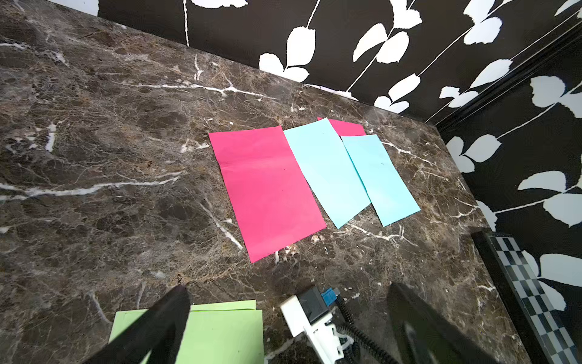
the large pale blue paper sheet at <316, 144> measured length = 21.2 cm
the green sheet at <223, 332> distance from lens = 23.5 cm
depth of the large pale blue paper sheet at <316, 144> = 44.7 cm
